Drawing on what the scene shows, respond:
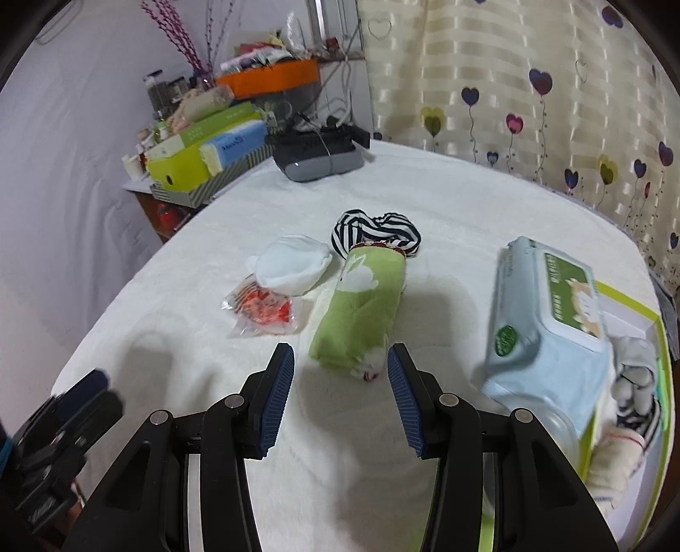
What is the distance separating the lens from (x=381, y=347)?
17.5 centimetres

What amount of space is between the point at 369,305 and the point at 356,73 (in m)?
0.702

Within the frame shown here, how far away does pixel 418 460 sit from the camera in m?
0.142

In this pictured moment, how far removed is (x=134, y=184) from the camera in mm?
675

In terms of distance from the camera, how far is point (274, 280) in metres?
0.213

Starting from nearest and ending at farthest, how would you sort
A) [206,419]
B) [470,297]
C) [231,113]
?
[206,419]
[470,297]
[231,113]

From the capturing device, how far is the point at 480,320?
0.672 ft

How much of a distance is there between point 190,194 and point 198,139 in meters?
0.135

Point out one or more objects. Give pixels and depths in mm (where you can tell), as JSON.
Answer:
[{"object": "white sock", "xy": [293, 263], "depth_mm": 216}, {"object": "striped black-and-white cloth", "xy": [376, 231], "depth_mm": 240}, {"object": "green-rimmed box", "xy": [656, 364]}, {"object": "white bedcover", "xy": [446, 204], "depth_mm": 316}, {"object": "white rabbit", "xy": [358, 278], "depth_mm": 208}]

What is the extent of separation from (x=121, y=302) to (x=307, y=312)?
273 mm

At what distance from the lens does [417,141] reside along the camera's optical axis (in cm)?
52.1

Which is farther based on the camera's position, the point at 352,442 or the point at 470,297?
the point at 470,297

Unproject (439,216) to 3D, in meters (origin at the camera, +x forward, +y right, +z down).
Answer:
(0.301, 0.125, -0.085)

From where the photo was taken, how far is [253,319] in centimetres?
21.3

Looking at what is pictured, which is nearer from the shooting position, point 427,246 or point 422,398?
point 422,398

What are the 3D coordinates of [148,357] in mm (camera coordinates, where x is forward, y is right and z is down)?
(211, -197, 76)

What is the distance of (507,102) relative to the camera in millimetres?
378

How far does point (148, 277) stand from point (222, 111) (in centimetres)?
42.0
